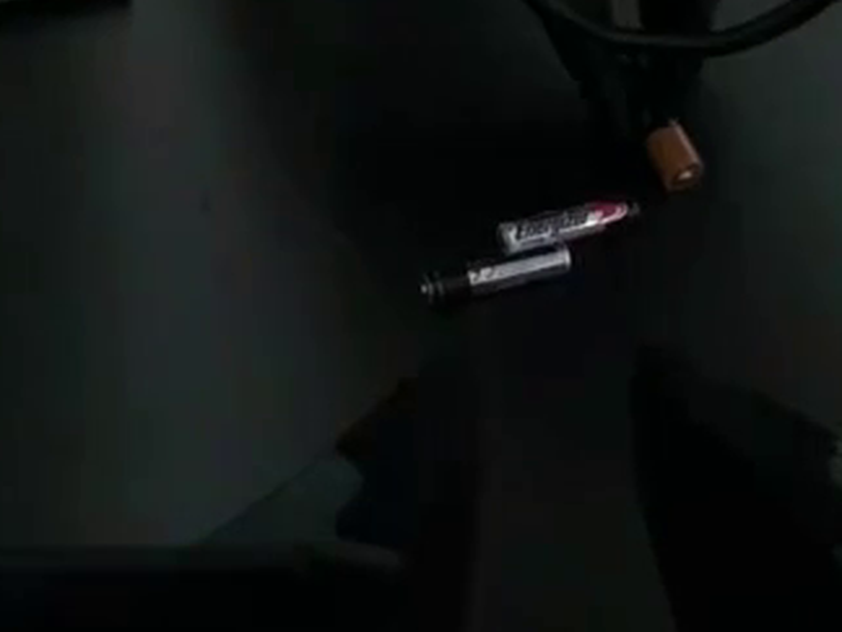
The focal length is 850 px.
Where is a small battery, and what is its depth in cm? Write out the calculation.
Pixel: (492, 274)
Edges: (422, 292), (571, 257)
Apparent size = sqrt((571 - 422)**2 + (292 - 257)**2) = 153 px
Actual size ~ 4.5 cm
Distance from the camera = focal length * actual size / apparent size = 850 * 4.5 / 153 = 25.0 cm
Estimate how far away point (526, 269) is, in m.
0.244
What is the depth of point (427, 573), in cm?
6.3
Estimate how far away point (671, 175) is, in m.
0.272
